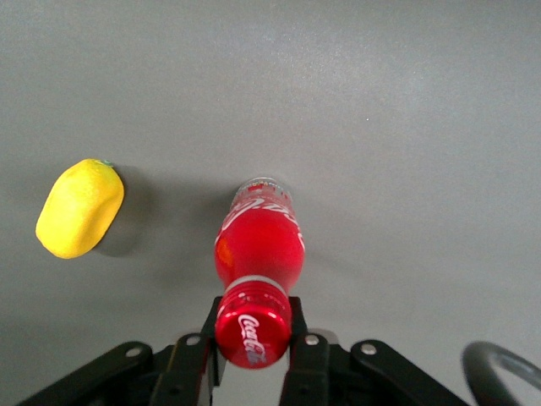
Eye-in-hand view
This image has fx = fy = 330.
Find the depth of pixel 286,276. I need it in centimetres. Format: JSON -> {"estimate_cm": 14.5}
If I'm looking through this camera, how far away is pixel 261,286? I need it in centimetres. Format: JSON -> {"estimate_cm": 11.7}
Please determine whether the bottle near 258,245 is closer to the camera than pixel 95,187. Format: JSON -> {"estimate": true}
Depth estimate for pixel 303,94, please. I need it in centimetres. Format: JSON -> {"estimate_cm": 26.5}
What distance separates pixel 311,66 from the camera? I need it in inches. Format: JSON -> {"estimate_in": 10.3}
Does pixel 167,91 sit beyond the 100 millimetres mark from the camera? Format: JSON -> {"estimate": true}
